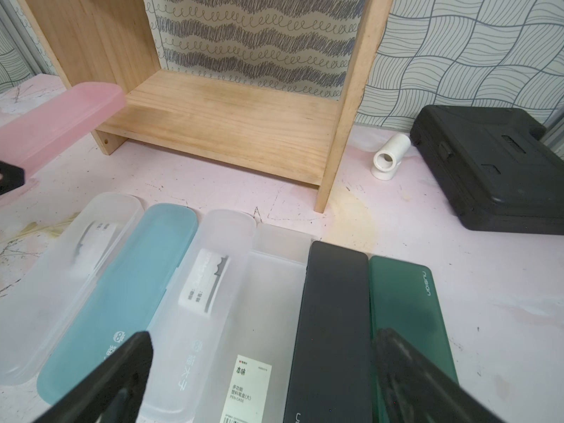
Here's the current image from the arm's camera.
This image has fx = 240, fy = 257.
Question: Camera distance of the square-cornered frosted case at pixel 265,285 in cm? No need to be exact. Format: JSON
Answer: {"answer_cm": 27}

Question: Do you think the surface at 426,153 or the dark green case at pixel 402,293 is closer to the camera? Format: JSON
Answer: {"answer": "dark green case at pixel 402,293"}

Question: Depth estimate for the light blue case at pixel 130,285, please. Give it in cm. No need to be exact. Format: JSON
Answer: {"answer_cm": 25}

Question: Roughly how far is the black case at pixel 331,311 from the light blue case at pixel 130,285 in the actual scene in cm? No need to be exact. Format: JSON
Answer: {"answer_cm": 22}

